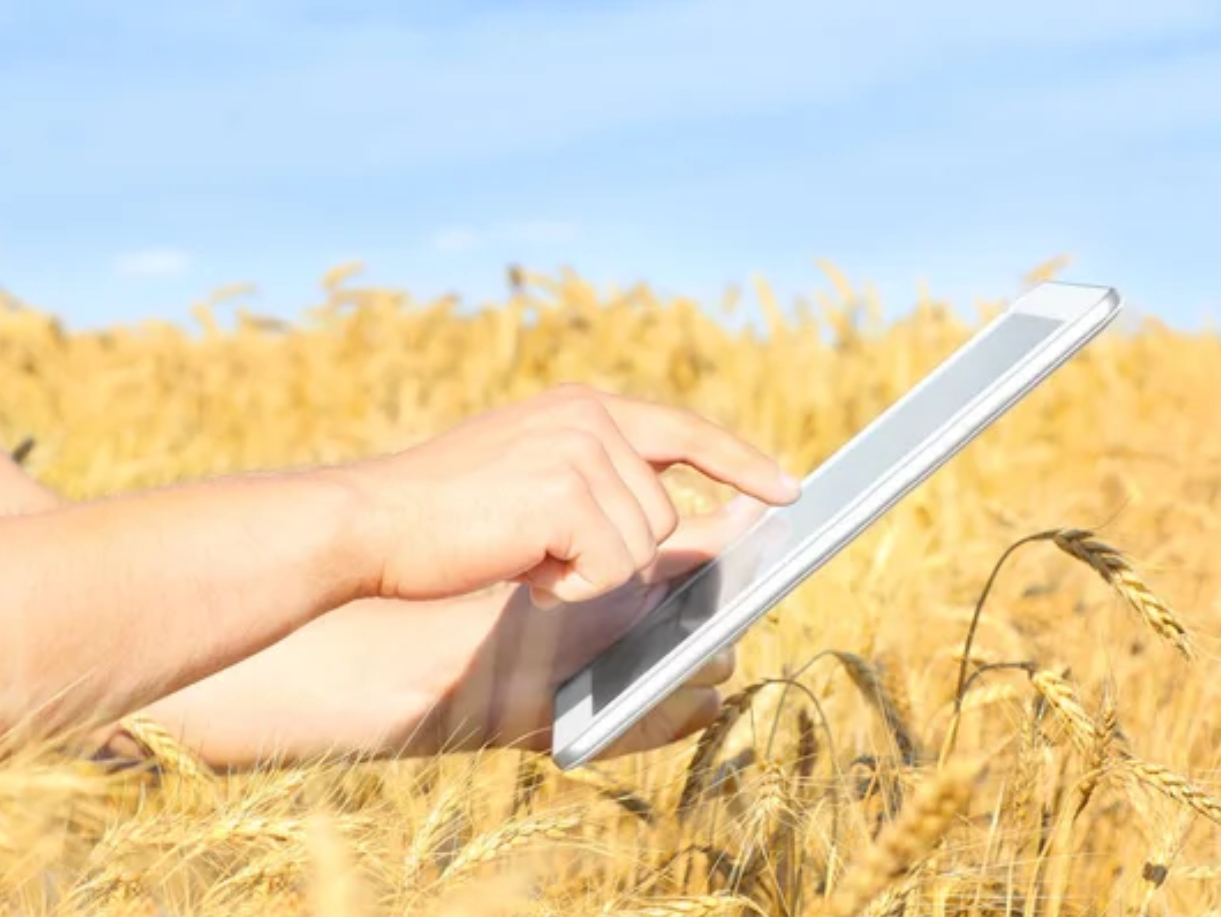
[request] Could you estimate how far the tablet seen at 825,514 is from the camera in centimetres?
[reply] 83 centimetres
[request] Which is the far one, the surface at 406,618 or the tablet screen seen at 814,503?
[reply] The surface at 406,618
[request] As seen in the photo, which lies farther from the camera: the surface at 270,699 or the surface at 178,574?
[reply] The surface at 270,699
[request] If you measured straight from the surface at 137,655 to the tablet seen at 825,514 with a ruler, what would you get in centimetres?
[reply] 22 centimetres
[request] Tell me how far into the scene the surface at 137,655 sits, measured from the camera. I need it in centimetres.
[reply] 78 centimetres
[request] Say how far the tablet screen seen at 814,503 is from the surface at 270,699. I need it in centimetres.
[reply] 26 centimetres
